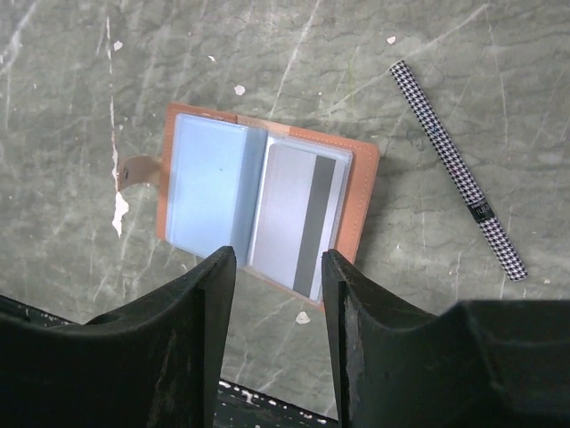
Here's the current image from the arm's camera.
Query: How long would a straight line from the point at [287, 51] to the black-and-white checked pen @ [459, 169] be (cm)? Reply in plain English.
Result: Roughly 12.1 centimetres in a straight line.
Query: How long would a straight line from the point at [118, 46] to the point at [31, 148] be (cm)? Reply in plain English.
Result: Roughly 14.3 centimetres in a straight line.
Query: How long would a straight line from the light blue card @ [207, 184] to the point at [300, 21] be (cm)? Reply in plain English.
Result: Roughly 11.7 centimetres in a straight line.
